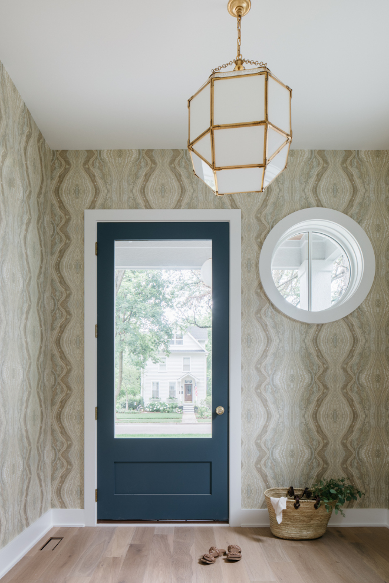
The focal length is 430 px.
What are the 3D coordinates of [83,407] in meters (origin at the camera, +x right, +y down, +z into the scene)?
(-0.78, 0.81, 3.04)

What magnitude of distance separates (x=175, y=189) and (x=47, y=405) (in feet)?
5.79

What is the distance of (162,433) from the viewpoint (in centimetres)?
303

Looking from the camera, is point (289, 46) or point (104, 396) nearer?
point (289, 46)

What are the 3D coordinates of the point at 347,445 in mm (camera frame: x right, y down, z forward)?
(1066, 1074, 3021)

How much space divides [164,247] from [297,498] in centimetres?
187

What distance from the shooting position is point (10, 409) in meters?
2.39

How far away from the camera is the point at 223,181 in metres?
1.52

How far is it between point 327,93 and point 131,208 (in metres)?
1.47

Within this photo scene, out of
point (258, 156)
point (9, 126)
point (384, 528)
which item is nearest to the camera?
point (258, 156)

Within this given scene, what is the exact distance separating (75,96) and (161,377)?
1881mm

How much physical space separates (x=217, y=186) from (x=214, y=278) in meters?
1.57

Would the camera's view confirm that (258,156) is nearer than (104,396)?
Yes

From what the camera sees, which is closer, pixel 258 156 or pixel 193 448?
pixel 258 156

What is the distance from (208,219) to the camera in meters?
3.11

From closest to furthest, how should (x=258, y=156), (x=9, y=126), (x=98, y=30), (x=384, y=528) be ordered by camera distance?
1. (x=258, y=156)
2. (x=98, y=30)
3. (x=9, y=126)
4. (x=384, y=528)

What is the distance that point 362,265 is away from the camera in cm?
309

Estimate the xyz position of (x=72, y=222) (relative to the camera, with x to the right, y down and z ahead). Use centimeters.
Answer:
(-88, -50, 312)

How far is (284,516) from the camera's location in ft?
8.86

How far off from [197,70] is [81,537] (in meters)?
2.89

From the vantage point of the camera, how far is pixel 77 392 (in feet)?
10.0

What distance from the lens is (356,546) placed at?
8.72 feet

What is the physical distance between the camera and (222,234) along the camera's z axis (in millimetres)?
3115
